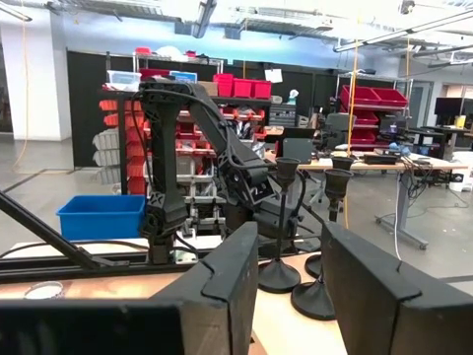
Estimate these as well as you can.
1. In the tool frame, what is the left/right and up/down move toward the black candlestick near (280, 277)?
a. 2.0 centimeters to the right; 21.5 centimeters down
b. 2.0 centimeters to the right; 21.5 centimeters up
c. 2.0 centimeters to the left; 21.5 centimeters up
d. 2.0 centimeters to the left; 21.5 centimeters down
a. 2.0 centimeters to the right; 21.5 centimeters down
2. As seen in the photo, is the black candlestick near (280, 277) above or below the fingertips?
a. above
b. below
b. below
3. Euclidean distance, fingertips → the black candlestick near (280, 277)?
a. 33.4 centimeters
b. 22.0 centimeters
a. 33.4 centimeters
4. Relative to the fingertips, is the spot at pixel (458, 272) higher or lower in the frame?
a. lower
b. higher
a. lower
